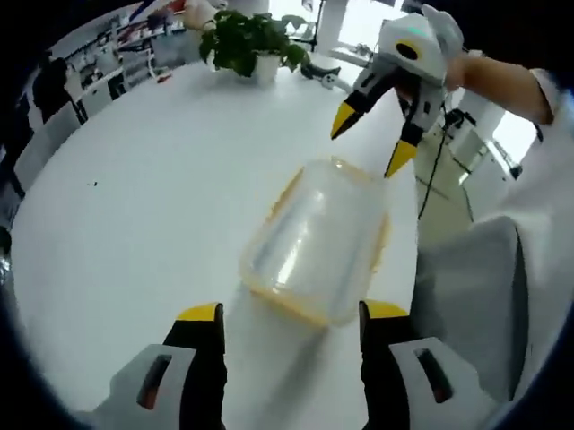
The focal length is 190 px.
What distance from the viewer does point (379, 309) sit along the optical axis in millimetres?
88

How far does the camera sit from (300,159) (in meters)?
0.329

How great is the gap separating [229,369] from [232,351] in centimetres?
2.3

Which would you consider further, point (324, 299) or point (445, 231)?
point (445, 231)

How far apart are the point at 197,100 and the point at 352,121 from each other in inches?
18.31

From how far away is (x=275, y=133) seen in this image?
1.194 feet

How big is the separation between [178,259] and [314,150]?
300 millimetres

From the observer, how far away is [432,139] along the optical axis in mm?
2545

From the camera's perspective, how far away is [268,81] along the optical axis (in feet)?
1.646

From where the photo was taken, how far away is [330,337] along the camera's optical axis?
18.0 cm

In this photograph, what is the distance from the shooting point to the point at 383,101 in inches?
26.36

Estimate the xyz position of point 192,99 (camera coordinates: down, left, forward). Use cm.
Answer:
(-34.2, 29.2, 42.7)

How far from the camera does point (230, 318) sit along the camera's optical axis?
0.176m

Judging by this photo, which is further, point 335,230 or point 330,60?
point 330,60

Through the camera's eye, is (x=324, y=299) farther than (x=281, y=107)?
No

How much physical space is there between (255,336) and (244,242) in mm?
113

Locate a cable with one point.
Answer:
(439, 153)

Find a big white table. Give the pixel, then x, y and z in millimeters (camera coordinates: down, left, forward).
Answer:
(134,197), at (-30, 255, 231)

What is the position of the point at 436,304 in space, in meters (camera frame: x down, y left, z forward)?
(0.132, -0.216, 0.200)
